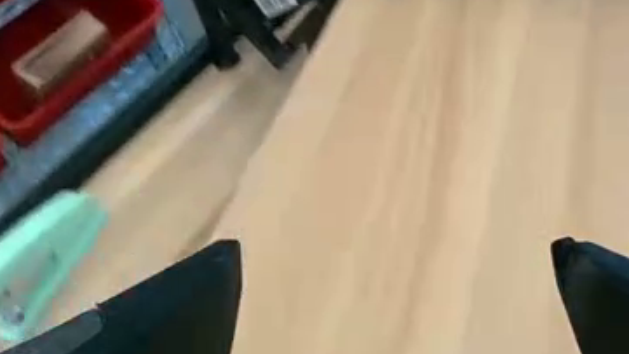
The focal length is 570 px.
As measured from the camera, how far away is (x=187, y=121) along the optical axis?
1.839ft

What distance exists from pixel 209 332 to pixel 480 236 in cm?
18.7

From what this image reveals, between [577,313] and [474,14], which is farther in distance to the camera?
[474,14]

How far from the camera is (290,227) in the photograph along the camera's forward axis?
0.278 m

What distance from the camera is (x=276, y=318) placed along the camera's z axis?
251 mm

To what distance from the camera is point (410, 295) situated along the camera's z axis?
0.244m

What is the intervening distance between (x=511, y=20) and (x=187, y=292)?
1.024ft

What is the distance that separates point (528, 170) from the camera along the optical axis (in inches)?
10.65

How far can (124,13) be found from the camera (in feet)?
5.328

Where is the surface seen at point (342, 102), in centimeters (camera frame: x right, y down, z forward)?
(1.6, -4.3, 32.1)

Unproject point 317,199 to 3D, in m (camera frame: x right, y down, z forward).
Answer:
(0.002, 0.011, 0.285)

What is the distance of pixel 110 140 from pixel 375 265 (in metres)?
0.377

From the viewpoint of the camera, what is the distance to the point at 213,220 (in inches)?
18.57

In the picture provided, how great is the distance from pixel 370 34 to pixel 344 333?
196 millimetres

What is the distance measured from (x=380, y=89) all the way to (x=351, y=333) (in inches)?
5.70

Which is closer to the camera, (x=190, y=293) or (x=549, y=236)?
(x=190, y=293)

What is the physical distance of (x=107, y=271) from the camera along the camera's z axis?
18.20 inches

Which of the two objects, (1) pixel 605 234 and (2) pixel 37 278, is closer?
(1) pixel 605 234

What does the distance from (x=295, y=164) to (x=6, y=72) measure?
1375 mm

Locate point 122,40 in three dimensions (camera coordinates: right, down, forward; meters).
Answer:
(-0.544, -0.387, 1.616)

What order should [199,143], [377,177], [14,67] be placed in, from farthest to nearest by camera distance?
[14,67], [199,143], [377,177]

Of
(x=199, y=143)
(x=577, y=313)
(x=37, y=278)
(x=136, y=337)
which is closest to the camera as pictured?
(x=136, y=337)

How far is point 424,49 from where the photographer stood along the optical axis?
339 mm
